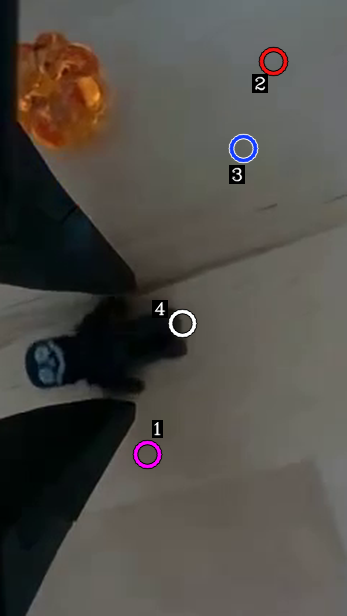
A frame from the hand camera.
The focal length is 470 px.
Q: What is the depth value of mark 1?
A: 10.5 centimetres.
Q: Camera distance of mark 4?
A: 10.0 centimetres.
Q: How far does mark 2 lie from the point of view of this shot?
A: 9.0 centimetres.
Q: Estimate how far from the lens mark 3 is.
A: 9.3 centimetres.
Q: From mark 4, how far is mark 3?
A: 3.8 centimetres.
